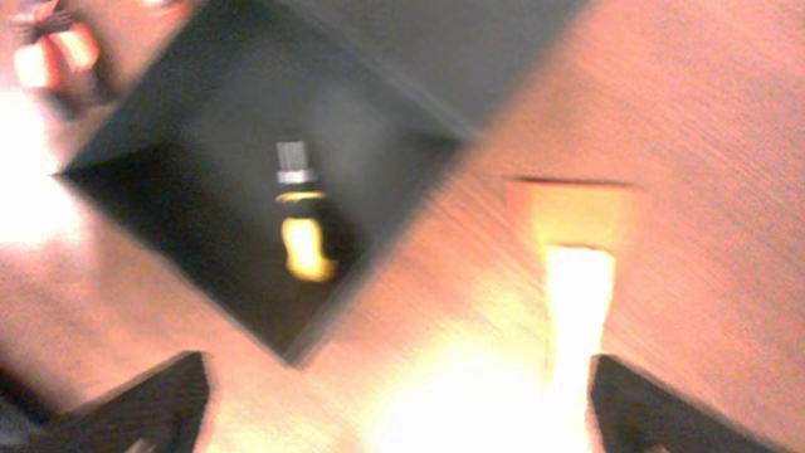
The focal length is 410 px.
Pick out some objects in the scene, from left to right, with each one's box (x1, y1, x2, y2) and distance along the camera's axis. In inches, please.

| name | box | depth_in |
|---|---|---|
| black box | [63, 0, 465, 361] | 13.2 |
| yellow and black screwdriver | [277, 141, 337, 282] | 13.2 |

